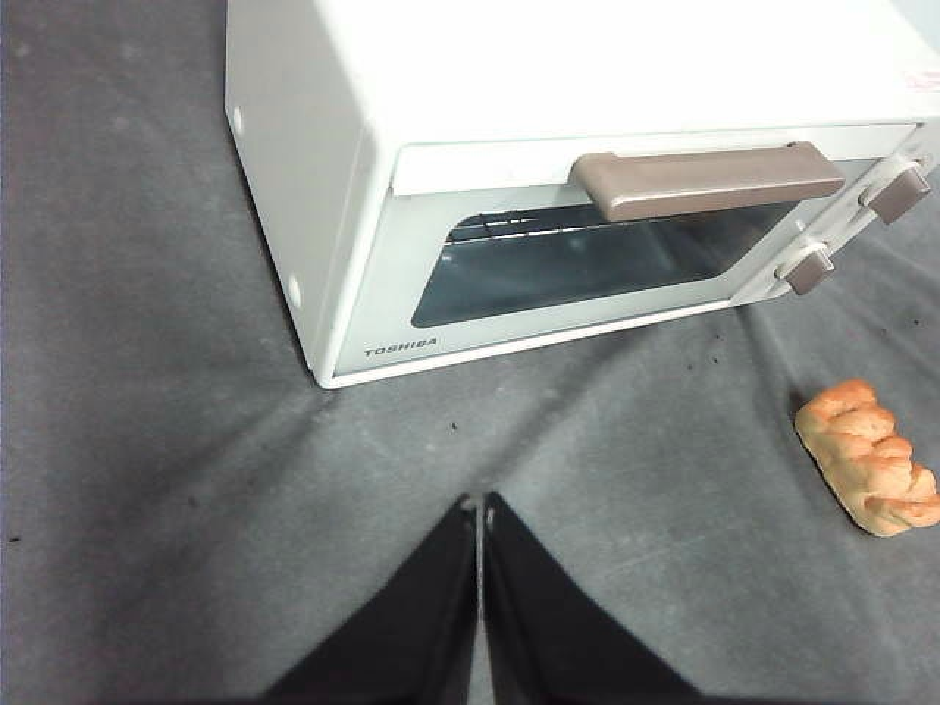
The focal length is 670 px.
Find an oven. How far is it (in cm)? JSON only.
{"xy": [485, 88], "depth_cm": 23.3}
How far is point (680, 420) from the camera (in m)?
0.459
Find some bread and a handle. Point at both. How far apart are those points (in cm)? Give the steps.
Bread: pixel (870, 457), depth ≈ 43.9 cm
Handle: pixel (705, 179), depth ≈ 26.9 cm
Difference in the image plane ≈ 21.5 cm
Depth difference = 43.9 − 26.9 = 17.0 cm
Distance = √(difference in the image plane² + depth difference²) = √(21.5² + 17.0²) = 27.4 cm
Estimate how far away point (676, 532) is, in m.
0.411
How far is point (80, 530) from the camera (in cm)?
30.8
